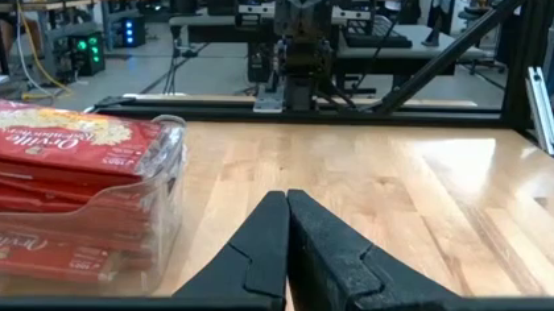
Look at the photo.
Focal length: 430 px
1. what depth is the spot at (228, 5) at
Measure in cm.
Depth: 109.6cm.
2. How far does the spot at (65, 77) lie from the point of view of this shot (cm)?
430.5cm from the camera.
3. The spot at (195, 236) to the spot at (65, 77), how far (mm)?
Straight line: 4522mm.
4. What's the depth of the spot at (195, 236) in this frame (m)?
Estimated at 0.425m.
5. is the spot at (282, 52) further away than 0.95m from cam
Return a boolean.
False
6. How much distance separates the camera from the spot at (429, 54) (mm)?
Close to 1040mm.
